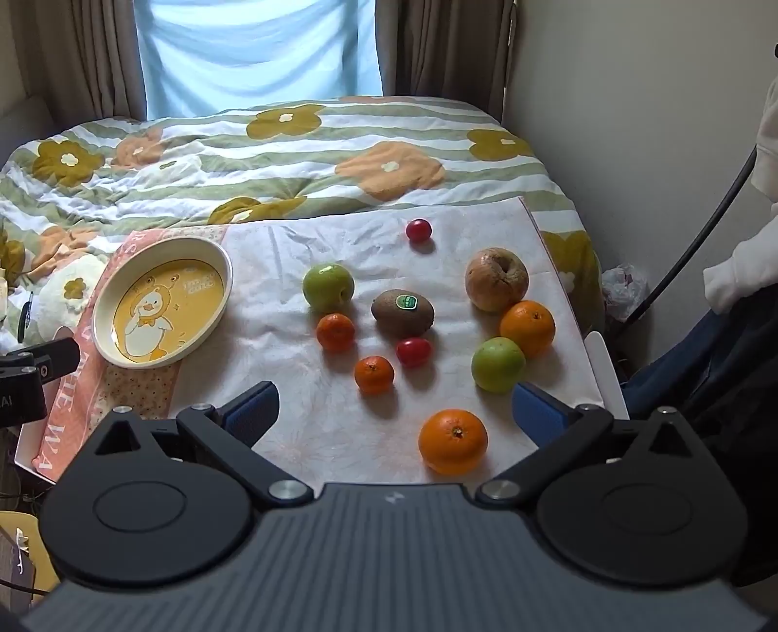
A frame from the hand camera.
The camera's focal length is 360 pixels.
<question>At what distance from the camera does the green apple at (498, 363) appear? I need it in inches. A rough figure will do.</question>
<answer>13</answer>
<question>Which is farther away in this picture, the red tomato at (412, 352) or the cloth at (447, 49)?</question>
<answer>cloth</answer>
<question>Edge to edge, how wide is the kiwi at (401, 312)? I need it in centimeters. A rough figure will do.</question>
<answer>7</answer>
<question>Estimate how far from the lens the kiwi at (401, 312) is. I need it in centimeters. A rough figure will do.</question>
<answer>36</answer>
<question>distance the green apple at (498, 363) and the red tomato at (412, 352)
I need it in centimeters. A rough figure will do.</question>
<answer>8</answer>
